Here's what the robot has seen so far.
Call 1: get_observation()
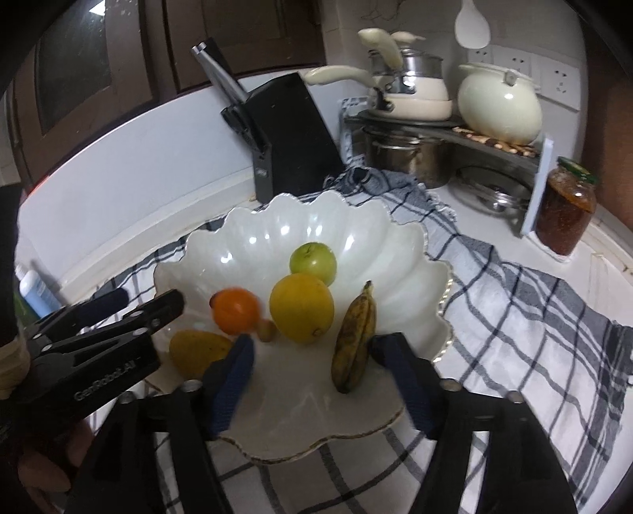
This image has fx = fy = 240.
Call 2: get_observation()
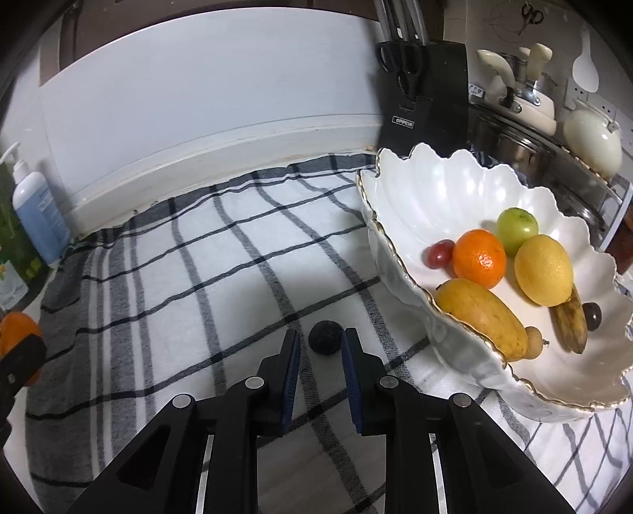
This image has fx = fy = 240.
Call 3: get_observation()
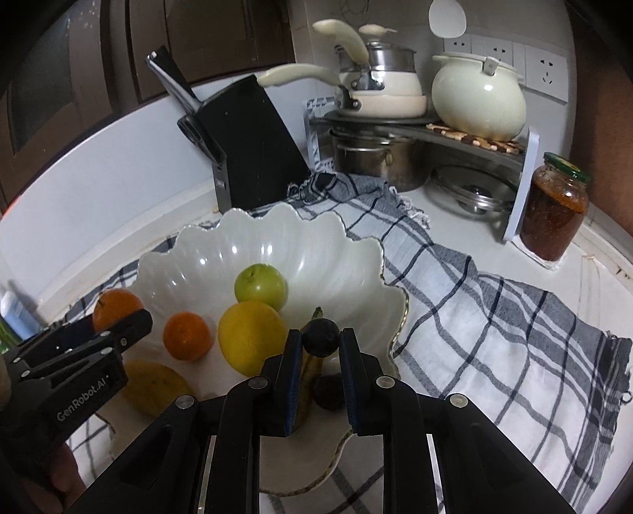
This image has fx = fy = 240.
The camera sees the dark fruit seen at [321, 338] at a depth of 120 millimetres.
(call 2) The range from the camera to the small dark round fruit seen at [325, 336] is 137 millimetres.
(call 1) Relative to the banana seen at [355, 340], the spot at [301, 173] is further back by 212 millimetres.
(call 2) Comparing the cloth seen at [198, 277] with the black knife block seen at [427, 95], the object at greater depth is the black knife block.
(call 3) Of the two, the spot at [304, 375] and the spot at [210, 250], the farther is the spot at [210, 250].
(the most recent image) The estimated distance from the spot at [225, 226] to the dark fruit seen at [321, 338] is 207 millimetres.
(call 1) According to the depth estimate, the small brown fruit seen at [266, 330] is 221 millimetres from the camera.
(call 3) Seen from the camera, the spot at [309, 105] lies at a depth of 388 millimetres.
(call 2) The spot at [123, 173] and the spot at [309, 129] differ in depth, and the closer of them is the spot at [123, 173].
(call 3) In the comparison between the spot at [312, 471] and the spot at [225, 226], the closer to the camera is the spot at [312, 471].
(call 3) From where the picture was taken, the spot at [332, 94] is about 408 millimetres away.
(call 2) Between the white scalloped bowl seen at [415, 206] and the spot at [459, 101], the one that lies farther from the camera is the spot at [459, 101].
